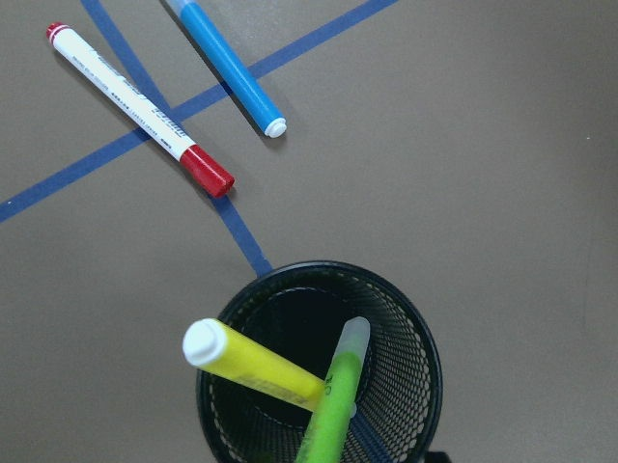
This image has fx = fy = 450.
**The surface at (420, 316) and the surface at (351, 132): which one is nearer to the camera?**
the surface at (420, 316)

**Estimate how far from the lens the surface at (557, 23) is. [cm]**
30.7 cm

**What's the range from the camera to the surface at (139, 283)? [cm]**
25.6 cm

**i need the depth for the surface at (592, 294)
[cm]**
27.6 cm

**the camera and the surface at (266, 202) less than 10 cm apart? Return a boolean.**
false

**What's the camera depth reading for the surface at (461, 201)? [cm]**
28.0 cm

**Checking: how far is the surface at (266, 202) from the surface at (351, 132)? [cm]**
7.1 cm

